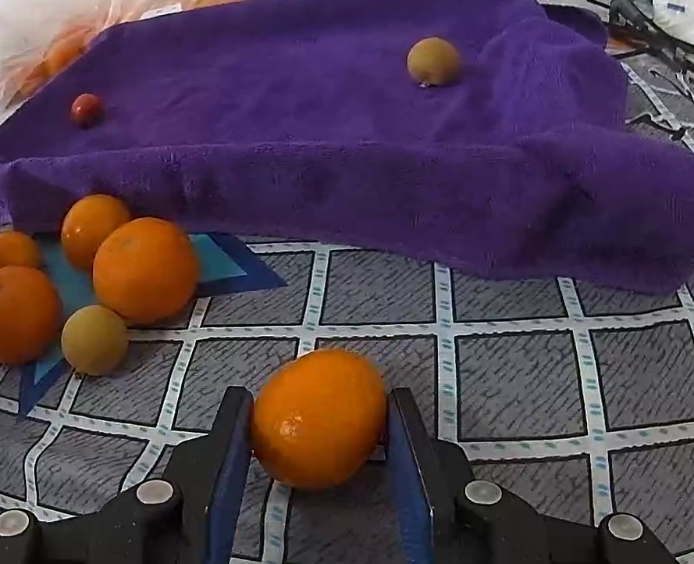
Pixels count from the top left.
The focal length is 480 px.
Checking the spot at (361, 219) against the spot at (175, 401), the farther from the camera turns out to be the spot at (361, 219).
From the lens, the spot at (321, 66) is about 277 mm away.
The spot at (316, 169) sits 160 mm from the camera.
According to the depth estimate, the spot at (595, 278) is 146 mm from the camera.
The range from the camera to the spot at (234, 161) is 167 mm.
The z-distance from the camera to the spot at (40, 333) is 155 mm.
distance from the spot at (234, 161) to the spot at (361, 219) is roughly 50 mm
